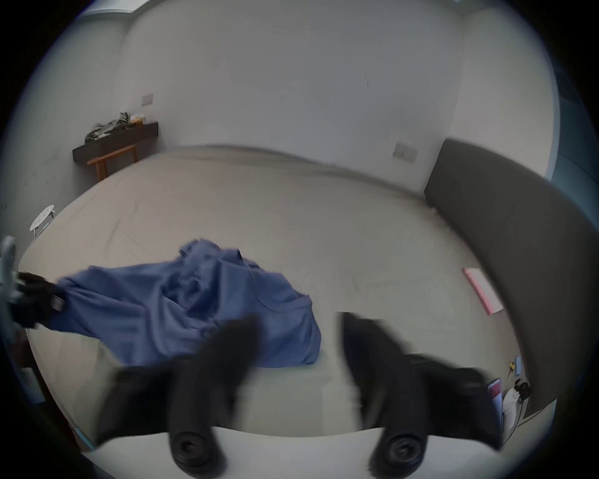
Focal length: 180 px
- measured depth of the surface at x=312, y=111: 933 millimetres
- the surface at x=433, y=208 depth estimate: 922 millimetres
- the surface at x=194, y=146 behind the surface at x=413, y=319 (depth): 835 millimetres
